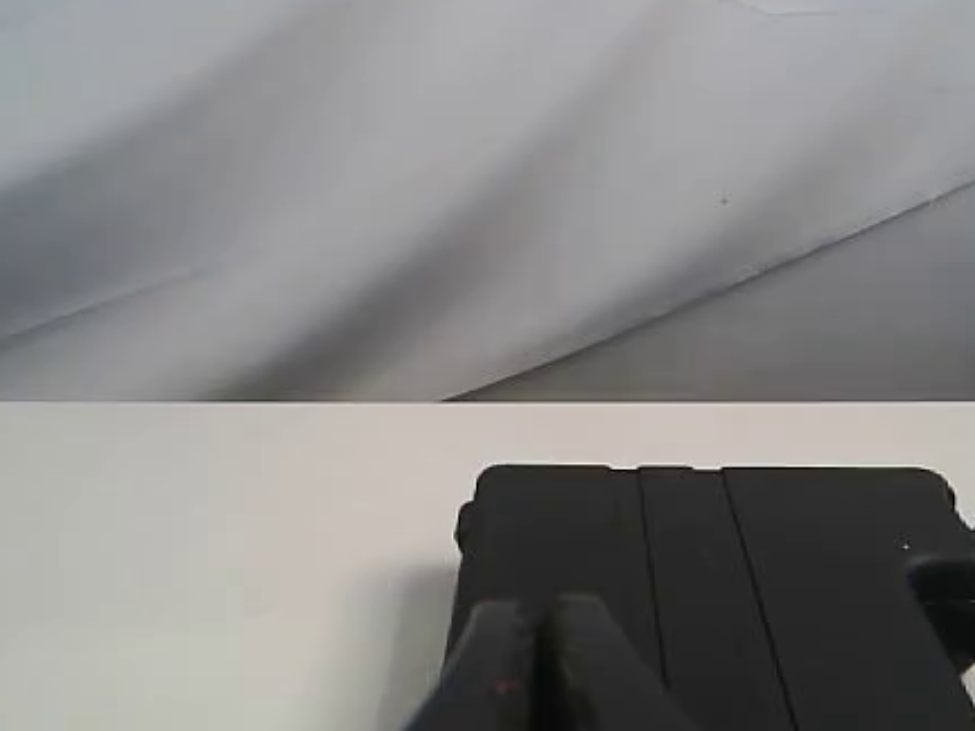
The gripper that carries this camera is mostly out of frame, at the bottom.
How big is the sideways gap from the hand to the case near (x=806, y=657), and which way?
Options: left by 88 mm | right by 88 mm
right by 88 mm
remaining end effector advance to the case near (x=806, y=657)?
Options: 30 mm | 208 mm | 109 mm | 57 mm
208 mm
